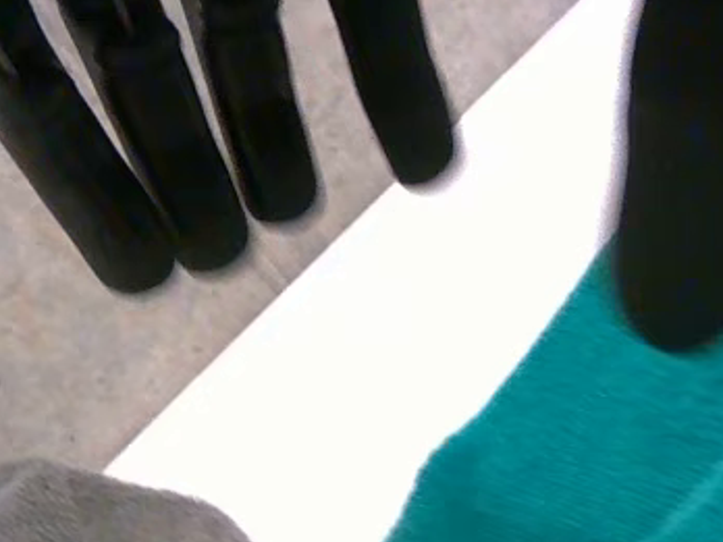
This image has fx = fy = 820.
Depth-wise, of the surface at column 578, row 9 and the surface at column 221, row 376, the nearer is the surface at column 221, row 376.
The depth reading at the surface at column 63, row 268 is 54.7 centimetres.
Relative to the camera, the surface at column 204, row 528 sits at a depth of 33.8 centimetres.
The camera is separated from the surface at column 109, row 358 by 56.0 centimetres.
